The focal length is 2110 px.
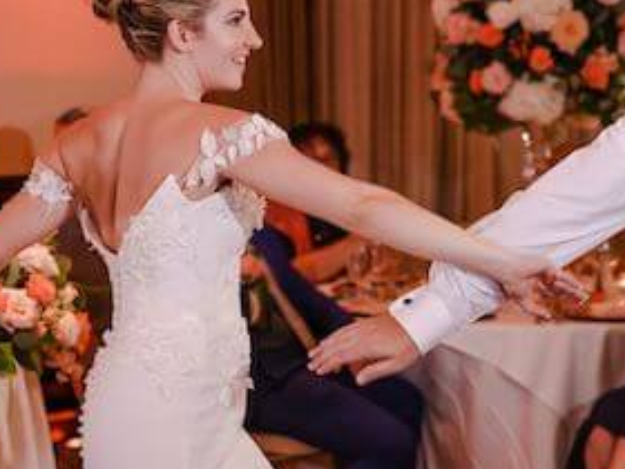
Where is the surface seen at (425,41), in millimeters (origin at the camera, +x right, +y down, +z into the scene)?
(486, -833, 9066)

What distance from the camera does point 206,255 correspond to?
140 inches

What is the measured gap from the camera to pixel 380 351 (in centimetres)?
357

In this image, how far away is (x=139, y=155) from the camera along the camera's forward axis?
3573 millimetres

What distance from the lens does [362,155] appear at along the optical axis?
29.3ft

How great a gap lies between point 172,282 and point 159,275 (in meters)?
0.03

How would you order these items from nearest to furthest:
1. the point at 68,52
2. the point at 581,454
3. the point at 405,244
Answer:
1. the point at 405,244
2. the point at 581,454
3. the point at 68,52

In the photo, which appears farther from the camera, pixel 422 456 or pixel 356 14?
pixel 356 14

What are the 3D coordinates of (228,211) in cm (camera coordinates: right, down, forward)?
(-14, -4, 356)

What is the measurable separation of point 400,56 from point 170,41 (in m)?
5.40

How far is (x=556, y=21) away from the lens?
250 inches

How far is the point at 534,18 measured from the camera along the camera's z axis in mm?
6364

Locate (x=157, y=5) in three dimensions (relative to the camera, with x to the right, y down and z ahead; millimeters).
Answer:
(-264, -390, 3601)

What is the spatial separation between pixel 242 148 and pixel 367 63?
5411 millimetres

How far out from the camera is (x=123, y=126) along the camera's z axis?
3626mm

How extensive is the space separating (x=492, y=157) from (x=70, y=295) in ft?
15.8

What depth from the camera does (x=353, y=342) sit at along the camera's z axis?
3.56m

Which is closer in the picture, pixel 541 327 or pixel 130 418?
pixel 130 418

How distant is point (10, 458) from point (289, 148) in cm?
151

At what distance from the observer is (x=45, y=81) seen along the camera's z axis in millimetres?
7762

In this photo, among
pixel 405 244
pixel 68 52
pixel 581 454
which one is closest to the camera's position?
pixel 405 244

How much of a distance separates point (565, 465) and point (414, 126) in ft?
10.6
